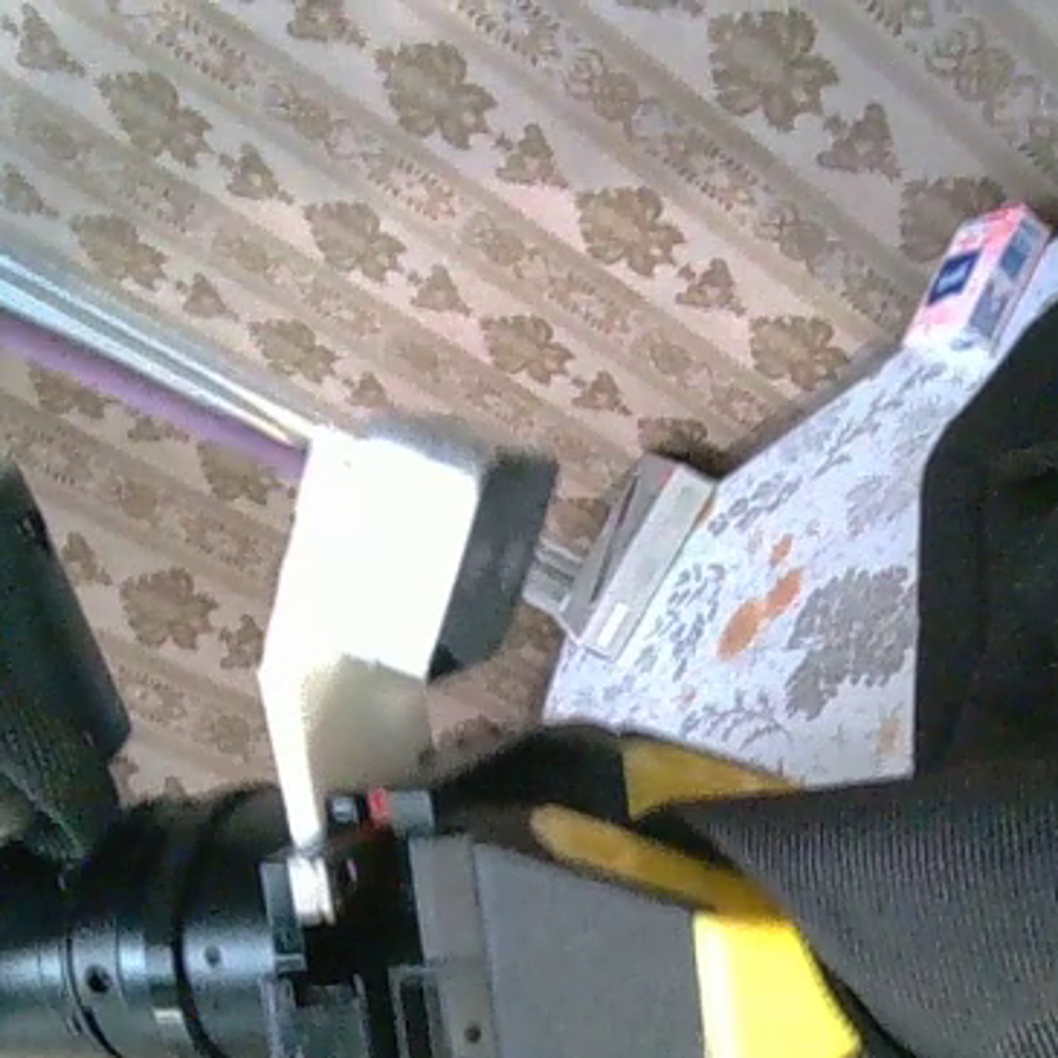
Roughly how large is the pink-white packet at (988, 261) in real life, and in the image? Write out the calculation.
Actual size ≈ 8.0 cm
Endpoints: (947, 346), (1018, 203)
Size in pixels = √((1018 − 947)² + (346 − 203)²) = 160 px
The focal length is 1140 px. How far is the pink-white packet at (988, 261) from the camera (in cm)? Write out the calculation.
Distance from the camera = focal length × actual size / size in pixels = 1140 × 8.0 / 160 = 57.0 cm
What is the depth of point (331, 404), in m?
0.92
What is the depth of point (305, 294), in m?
0.81
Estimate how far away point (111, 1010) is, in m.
0.21
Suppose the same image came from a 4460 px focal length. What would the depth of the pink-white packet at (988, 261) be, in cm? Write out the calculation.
Distance from the camera = focal length × actual size / size in pixels = 4460 × 8.0 / 160 = 223.0 cm
